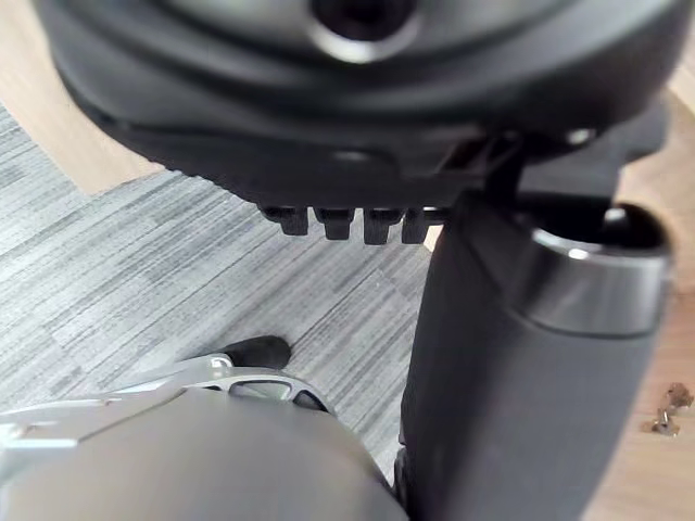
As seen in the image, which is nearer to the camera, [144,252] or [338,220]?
[338,220]

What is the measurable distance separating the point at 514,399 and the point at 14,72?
0.499 metres

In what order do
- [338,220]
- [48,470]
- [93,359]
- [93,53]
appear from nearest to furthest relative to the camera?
1. [93,53]
2. [48,470]
3. [338,220]
4. [93,359]

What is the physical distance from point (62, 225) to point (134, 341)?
0.231 metres

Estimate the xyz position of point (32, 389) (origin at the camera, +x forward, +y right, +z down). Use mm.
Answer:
(470, -489, 166)

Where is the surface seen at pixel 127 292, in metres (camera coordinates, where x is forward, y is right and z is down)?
(0.533, -0.386, 0.025)

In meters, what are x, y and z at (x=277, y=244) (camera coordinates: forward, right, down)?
(0.613, -0.160, -0.062)

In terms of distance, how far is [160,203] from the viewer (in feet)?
1.901

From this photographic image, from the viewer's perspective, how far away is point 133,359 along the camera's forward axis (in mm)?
512

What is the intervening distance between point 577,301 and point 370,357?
0.582 meters

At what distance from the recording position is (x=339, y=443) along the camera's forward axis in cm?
10.2

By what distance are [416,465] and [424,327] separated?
0.029 meters

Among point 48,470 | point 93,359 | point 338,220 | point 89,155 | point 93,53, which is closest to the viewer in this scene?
point 93,53

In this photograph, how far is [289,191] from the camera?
70 mm

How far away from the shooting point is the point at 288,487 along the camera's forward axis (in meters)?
0.076

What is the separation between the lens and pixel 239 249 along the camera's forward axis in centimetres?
59.4

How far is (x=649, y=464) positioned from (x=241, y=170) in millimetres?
728

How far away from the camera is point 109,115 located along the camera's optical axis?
47mm

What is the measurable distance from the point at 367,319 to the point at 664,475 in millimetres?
517

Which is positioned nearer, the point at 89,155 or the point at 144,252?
the point at 89,155

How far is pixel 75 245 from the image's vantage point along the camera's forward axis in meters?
0.530

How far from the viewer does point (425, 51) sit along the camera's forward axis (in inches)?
1.52

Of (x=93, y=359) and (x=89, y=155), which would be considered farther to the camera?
(x=93, y=359)
